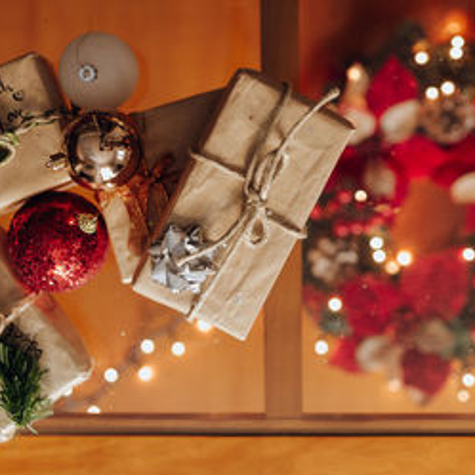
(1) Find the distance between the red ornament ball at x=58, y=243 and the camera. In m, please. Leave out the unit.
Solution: 0.595
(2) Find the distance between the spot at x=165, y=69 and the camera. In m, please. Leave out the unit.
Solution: 0.706
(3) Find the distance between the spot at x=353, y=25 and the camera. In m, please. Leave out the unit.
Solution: 0.705
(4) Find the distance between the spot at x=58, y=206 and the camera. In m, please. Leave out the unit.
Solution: 0.611
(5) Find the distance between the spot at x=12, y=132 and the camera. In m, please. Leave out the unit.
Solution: 0.601
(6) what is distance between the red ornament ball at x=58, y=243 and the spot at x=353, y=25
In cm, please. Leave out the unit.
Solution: 30.9
